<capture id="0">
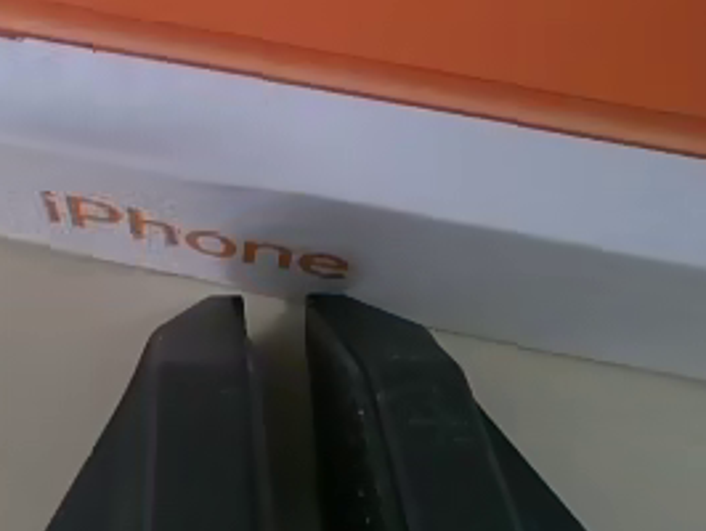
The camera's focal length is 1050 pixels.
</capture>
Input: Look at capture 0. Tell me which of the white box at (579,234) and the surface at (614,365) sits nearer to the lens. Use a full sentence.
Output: Of the white box at (579,234) and the surface at (614,365), the one in front from the camera's view is the white box at (579,234).
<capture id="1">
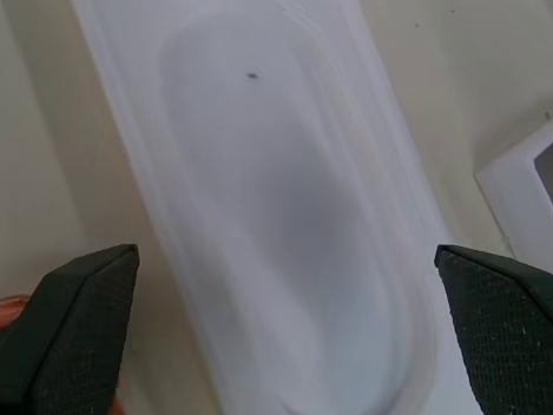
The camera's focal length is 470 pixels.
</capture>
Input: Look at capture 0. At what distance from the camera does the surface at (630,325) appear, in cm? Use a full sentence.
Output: In camera coordinates, the surface at (630,325) has a depth of 9.5 centimetres.
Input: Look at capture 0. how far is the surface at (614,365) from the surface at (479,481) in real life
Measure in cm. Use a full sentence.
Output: The surface at (614,365) lies at a distance from the surface at (479,481) of about 4.1 centimetres.
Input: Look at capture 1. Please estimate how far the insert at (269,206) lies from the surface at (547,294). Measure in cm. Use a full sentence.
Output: The straight-line distance between the insert at (269,206) and the surface at (547,294) is 6.7 centimetres.
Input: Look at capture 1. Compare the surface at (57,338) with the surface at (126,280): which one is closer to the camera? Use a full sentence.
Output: Of the surface at (57,338) and the surface at (126,280), the one in front from the camera's view is the surface at (57,338).
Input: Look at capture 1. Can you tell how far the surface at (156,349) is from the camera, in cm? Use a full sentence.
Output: The surface at (156,349) appears at a camera distance of 9.8 centimetres.
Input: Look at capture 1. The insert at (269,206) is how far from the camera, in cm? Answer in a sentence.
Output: The camera's distance to the insert at (269,206) comes out to 12.2 centimetres.
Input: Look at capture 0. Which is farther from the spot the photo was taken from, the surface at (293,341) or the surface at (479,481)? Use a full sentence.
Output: Comparing the surface at (293,341) with the surface at (479,481), the object at greater depth is the surface at (293,341).
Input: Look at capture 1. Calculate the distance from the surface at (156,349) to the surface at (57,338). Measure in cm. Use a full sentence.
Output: Going straight from the surface at (156,349) to the surface at (57,338) covers 4.0 centimetres.
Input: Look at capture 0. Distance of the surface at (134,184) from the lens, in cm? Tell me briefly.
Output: The surface at (134,184) is at a depth of 8.3 centimetres.
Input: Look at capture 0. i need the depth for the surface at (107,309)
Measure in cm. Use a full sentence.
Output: Measured from the camera, the surface at (107,309) is 9.9 centimetres away.
